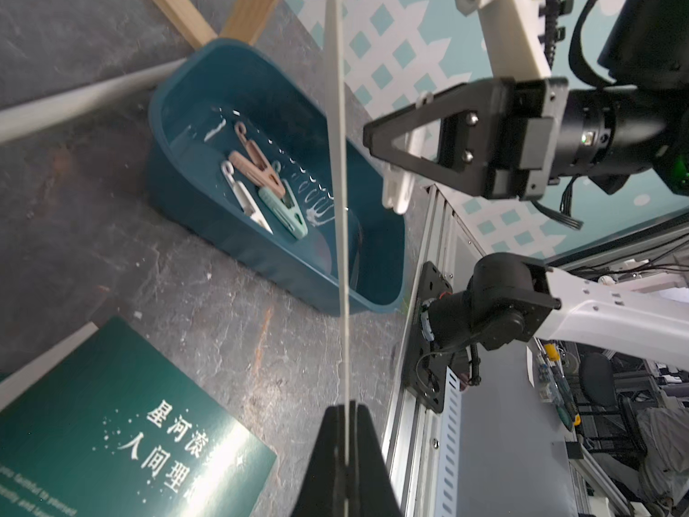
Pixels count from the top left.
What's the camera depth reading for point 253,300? approx. 25.5 cm
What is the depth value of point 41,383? approx. 15.4 cm
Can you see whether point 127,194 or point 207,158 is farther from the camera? point 207,158
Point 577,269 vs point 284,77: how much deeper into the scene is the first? approx. 33.0 cm
